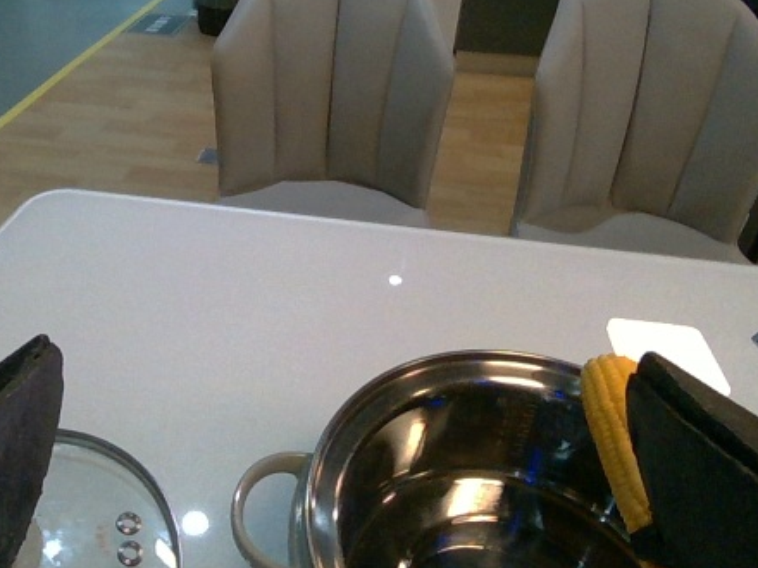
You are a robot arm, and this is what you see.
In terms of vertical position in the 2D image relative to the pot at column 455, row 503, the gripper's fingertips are further up.
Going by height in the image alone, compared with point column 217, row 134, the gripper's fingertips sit lower.
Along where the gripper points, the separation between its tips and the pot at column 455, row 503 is 0.20 meters.
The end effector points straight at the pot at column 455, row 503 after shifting 0.10 meters to the right and 0.29 meters down.
